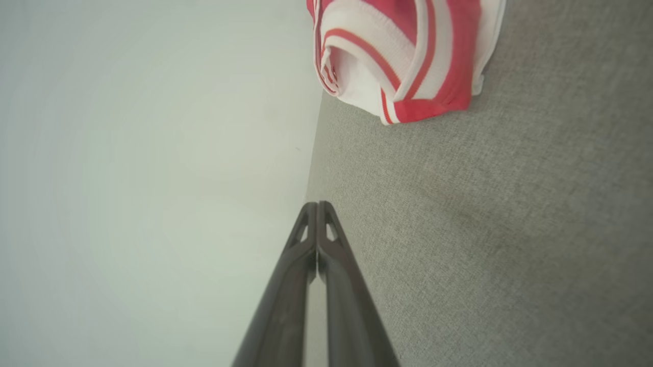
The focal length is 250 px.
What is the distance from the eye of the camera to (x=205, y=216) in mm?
571

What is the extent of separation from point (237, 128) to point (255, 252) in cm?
31.1

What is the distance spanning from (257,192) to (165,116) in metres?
0.231

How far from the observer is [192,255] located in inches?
23.68

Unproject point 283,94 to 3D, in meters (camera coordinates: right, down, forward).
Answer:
(-0.085, -0.221, 0.500)

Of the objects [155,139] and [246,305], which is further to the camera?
[246,305]

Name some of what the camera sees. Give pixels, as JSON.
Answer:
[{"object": "jersey", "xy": [408, 51]}]

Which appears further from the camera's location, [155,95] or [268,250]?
[268,250]

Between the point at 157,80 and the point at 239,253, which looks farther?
the point at 239,253

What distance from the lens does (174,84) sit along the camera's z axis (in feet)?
1.473

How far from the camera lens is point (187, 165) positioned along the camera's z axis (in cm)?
51.6

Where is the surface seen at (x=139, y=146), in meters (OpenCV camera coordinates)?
(-0.360, -0.113, 0.477)

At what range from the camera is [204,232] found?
0.586 meters

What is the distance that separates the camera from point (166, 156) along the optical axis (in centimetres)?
49.8

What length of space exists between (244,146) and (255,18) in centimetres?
23.1

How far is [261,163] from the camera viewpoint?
1.825 feet

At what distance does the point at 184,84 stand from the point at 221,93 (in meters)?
0.063

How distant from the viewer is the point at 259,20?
17.04 inches
